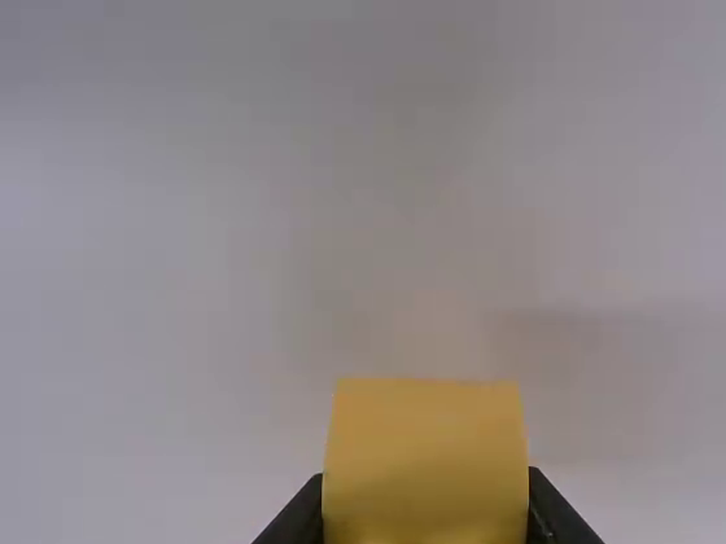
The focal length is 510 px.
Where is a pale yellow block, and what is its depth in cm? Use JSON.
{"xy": [424, 478], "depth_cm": 7.7}
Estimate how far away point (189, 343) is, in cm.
12.5
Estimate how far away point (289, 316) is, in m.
0.123
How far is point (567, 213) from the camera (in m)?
0.116
